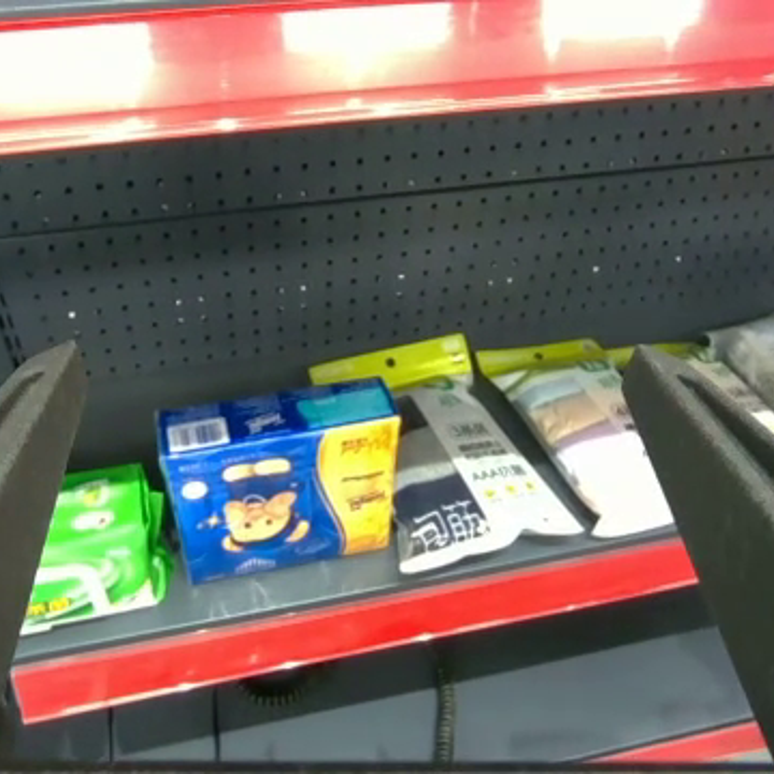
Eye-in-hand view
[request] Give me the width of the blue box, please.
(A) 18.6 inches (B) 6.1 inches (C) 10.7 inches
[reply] (B) 6.1 inches
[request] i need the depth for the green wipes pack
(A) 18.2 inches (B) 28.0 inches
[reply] (A) 18.2 inches
